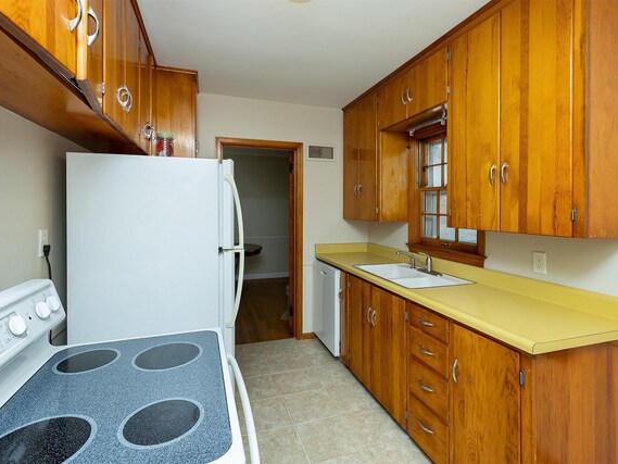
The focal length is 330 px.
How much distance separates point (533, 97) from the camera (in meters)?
1.45

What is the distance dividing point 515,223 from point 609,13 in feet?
2.84

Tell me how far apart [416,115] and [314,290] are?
1870 mm

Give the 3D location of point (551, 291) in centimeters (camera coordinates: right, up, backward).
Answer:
(119, -30, -167)

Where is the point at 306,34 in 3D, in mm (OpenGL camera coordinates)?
(-15, 1178, -1985)

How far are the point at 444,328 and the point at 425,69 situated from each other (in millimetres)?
1627

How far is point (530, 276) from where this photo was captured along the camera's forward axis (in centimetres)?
179

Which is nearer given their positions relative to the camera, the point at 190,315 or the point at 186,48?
the point at 190,315

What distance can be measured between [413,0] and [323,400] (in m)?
2.47

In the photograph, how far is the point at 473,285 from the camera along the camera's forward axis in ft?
6.73

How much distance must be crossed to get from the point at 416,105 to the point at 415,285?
1.24 metres

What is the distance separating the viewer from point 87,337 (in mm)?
1648

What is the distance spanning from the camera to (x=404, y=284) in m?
2.36

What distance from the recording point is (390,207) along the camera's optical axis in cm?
283

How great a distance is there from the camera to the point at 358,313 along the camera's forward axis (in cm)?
253

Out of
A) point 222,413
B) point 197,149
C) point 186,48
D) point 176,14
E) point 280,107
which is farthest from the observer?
point 280,107

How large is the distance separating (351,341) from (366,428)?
0.71 meters

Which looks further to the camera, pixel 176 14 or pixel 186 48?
pixel 186 48

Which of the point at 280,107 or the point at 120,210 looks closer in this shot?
the point at 120,210

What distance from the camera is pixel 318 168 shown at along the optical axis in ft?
11.2

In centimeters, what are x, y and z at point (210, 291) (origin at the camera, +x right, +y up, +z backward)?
(-55, -33, -183)

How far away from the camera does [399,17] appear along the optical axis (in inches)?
72.0

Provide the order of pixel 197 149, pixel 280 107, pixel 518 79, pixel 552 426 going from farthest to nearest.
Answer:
pixel 280 107
pixel 197 149
pixel 518 79
pixel 552 426
